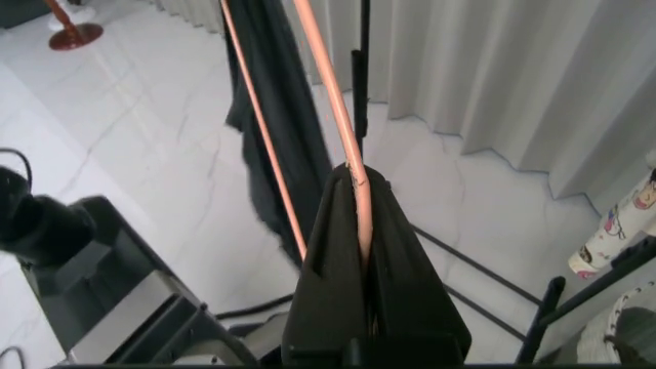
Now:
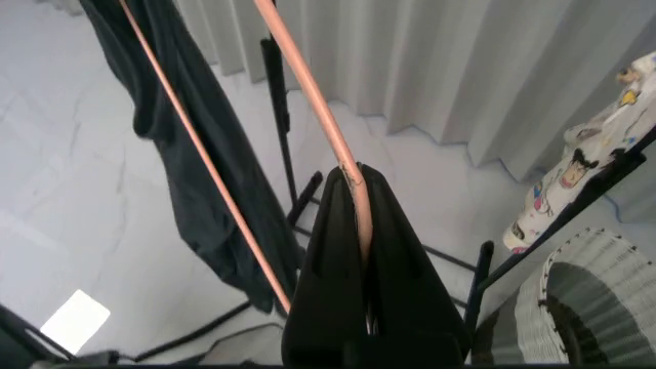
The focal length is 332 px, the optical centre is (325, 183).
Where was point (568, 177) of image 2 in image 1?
[643, 198]
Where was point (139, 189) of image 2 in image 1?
[226, 176]
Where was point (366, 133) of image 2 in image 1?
[440, 151]
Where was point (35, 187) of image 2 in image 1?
[146, 163]
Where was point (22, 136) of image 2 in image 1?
[143, 122]
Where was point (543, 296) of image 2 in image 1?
[611, 332]
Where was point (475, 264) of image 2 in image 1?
[540, 298]
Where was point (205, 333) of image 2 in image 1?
[264, 309]
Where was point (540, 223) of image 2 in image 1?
[610, 246]
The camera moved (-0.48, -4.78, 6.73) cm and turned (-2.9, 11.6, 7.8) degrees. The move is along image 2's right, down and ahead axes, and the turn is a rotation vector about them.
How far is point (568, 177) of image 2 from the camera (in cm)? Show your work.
Match in image 1: (643, 198)
Lens distortion: small
With the camera's turn undone = (643, 198) rotated by (2.9, -11.6, -7.8) degrees = (533, 147)
Shift in x = 533 - 568 = -35 px
Pixels from centre = 533 - 325 = 208 px
Depth = (focal length * move right - pixels from centre * move ahead) / shift = (332 * (-0.48) - 208 * 6.73) / (-35) = (-159.36 - 1399.84) / (-35) = -1559.2 / (-35) = 44.5 cm
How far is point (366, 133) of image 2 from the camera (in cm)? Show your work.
Match in image 1: (440, 151)
Lens distortion: small
With the camera's turn undone = (440, 151) rotated by (2.9, -11.6, -7.8) degrees = (363, 125)
Shift in y = 125 - 133 = -8 px, too small to triangulate
Depth ≈ 153.2 cm
